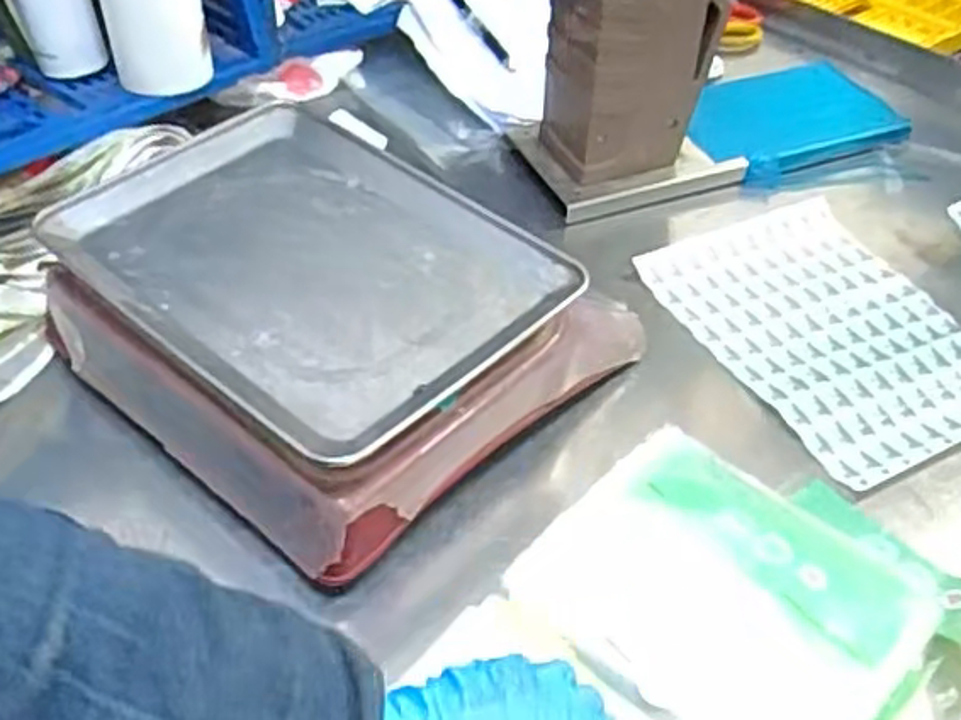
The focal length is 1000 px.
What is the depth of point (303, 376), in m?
0.677
